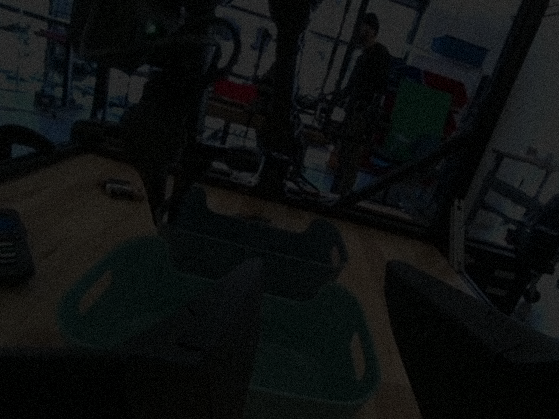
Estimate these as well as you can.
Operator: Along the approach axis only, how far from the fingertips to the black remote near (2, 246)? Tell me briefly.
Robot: Roughly 21.5 centimeters ahead of the tips.
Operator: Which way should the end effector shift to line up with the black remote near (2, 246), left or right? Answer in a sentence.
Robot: For the black remote near (2, 246), it's left.
